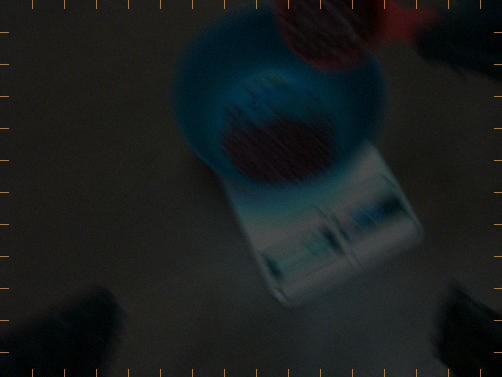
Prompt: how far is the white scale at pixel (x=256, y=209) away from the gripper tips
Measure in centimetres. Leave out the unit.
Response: 22.8

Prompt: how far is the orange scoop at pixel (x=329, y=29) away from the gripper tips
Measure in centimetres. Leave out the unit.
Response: 15.9

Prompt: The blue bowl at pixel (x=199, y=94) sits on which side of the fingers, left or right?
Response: left

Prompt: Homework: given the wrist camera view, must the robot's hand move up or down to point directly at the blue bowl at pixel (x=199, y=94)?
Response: up

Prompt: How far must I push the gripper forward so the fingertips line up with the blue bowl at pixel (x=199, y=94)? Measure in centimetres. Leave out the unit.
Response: 23.7

